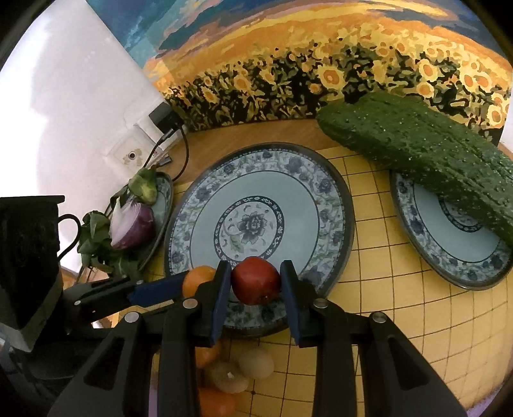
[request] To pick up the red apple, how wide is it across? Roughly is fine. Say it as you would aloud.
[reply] Three centimetres
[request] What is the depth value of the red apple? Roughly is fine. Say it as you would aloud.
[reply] Twelve centimetres
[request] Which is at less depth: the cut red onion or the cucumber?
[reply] The cucumber
